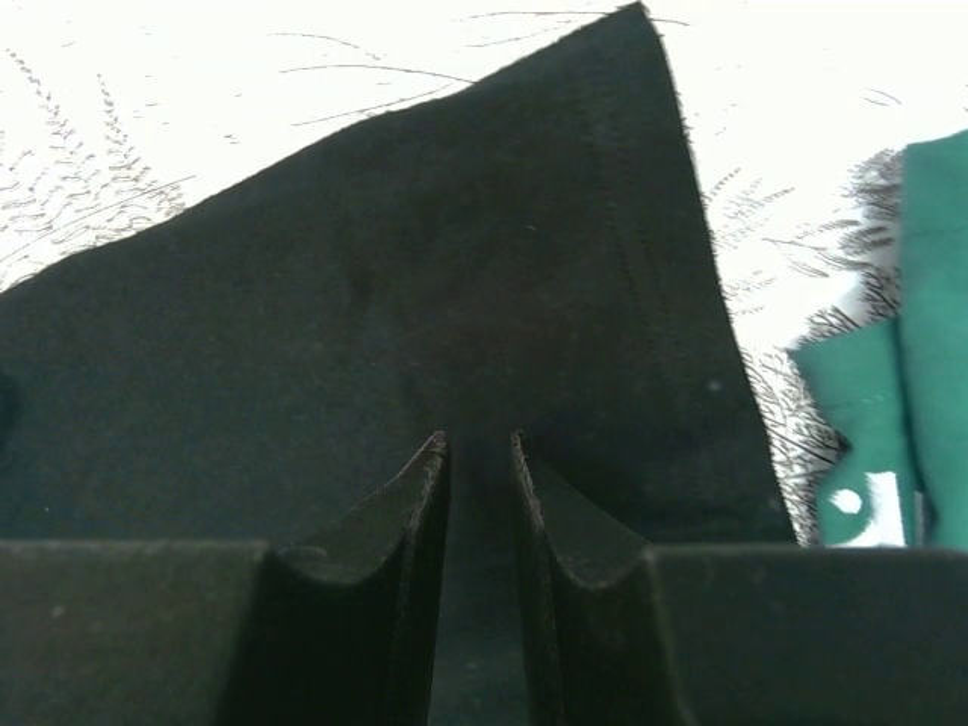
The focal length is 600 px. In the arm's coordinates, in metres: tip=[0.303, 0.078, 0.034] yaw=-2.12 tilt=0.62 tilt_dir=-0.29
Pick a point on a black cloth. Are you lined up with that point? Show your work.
Black cloth: at (478, 265)
Going straight down, the gripper lands at: (492, 420)
Offset right in the image ≈ -0.005 m
Offset up in the image ≈ 0.043 m
Image right, in the arm's axes = (cos(yaw), sin(yaw)) = (cos(-2.12), sin(-2.12)) = (-0.522, -0.853)
Image up, in the arm's axes = (-sin(yaw), cos(yaw)) = (0.853, -0.522)
Move = offset right × image right + offset up × image up = -0.005 × (-0.522, -0.853) + 0.043 × (0.853, -0.522) = (0.039, -0.018) m
Goal = tip + move = (0.303, 0.078) + (0.039, -0.018) = (0.342, 0.060) m
Distance to move = √(0.039² + (-0.018)²) = 0.043 m
Lined up (within 0.02 m)? 0.043 ≥ 0.02, so no
